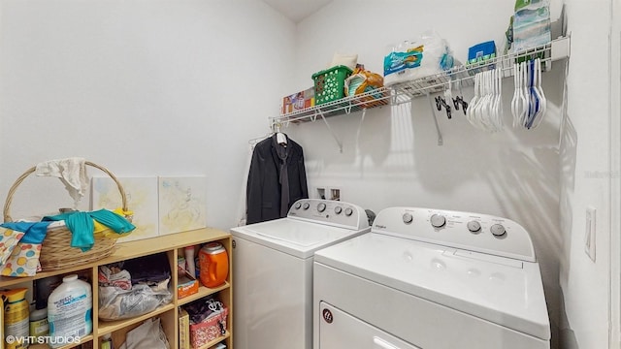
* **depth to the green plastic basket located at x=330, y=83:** 71.0 in.
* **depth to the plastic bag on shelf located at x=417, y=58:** 53.7 in.
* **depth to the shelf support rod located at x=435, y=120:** 61.1 in.
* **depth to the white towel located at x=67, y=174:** 49.4 in.
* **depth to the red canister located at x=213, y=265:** 62.1 in.
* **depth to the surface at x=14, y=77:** 50.4 in.
